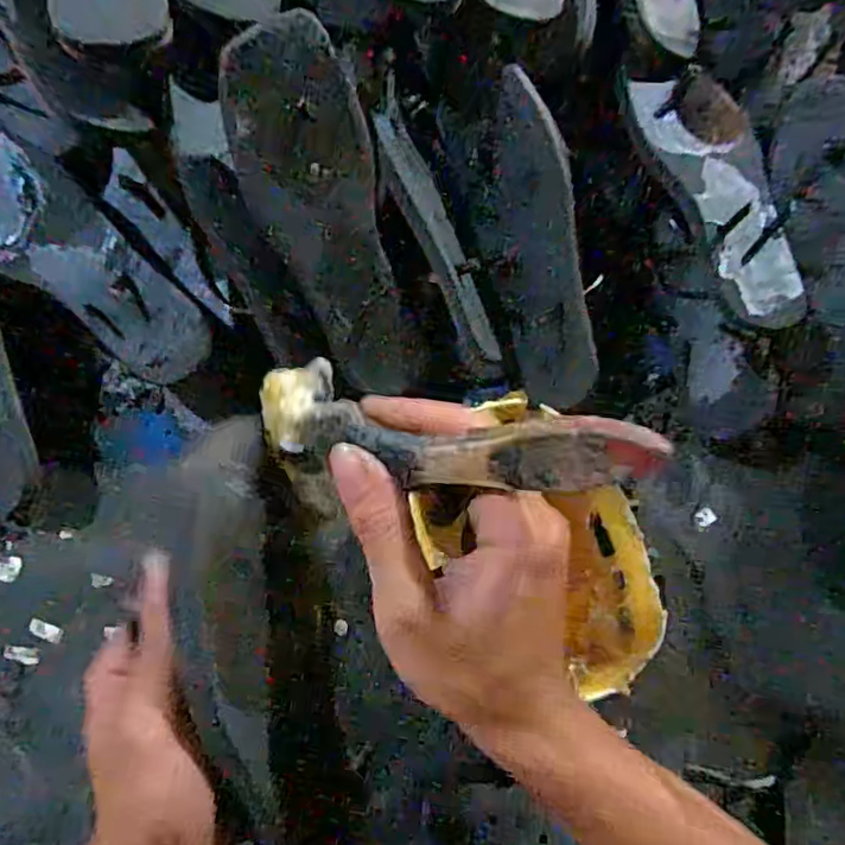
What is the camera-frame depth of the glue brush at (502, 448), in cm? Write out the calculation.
Edge pixels: (262, 381), (662, 463)
Real size across the view ≈ 14.0 cm
Size in pixels = √((662 − 262)² + (463 − 381)²) = 408 px
Focal length ≈ 700 px
Distance from the camera = focal length × real size / size in pixels = 700 × 14.0 / 408 = 24.0 cm
